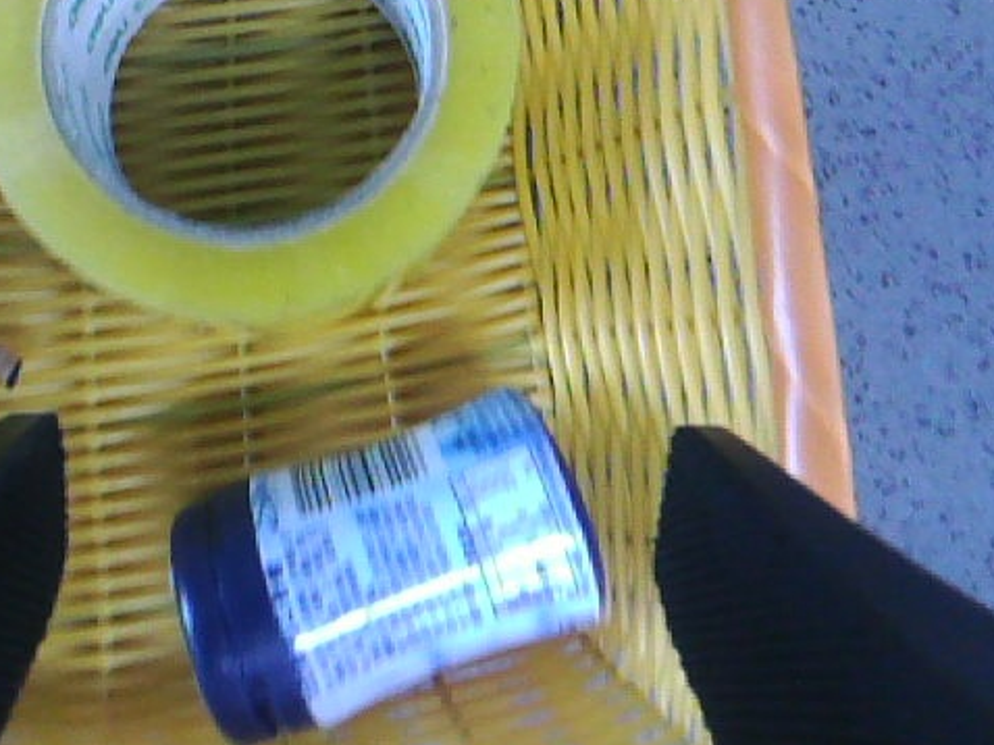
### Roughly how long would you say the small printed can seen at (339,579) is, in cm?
Approximately 7.8 cm.

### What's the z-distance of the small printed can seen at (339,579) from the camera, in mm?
192 mm, roughly.

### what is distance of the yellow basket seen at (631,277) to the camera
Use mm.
221 mm.

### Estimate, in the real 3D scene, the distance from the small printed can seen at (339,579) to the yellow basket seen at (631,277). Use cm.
They're about 8.8 cm apart.

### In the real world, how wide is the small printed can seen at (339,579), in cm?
Somewhere near 4.5 cm.

